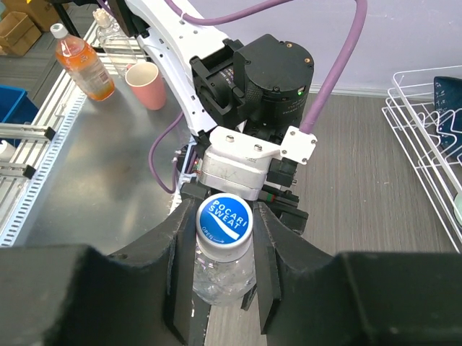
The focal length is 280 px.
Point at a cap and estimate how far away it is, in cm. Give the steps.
Location: (225, 216)
Endpoints: (224, 193), (224, 262)
Span in the image = 262 - 193 = 69 px
Actual span ≈ 3.4 cm
Distance from the camera = focal length × actual span / span in the image = 280 × 3.4 / 69 = 13.8 cm
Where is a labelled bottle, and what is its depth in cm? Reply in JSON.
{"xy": [114, 41], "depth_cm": 75.0}
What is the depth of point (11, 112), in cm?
129.3
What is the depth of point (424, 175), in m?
0.607
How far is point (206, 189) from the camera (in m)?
0.221
